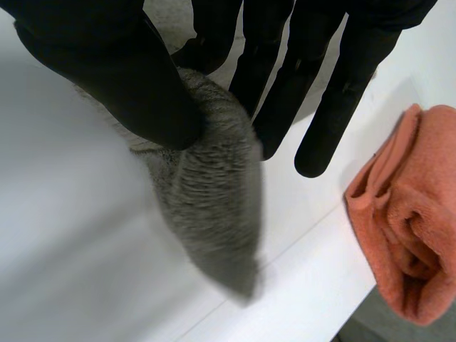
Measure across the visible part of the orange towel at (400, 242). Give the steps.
Real size ~ 24.9 cm
Edges: (400, 122), (400, 315)
Size in the image = 315 - 122 = 193 px
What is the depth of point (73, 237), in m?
0.17
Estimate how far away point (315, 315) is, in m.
0.29
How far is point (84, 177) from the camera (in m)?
0.18
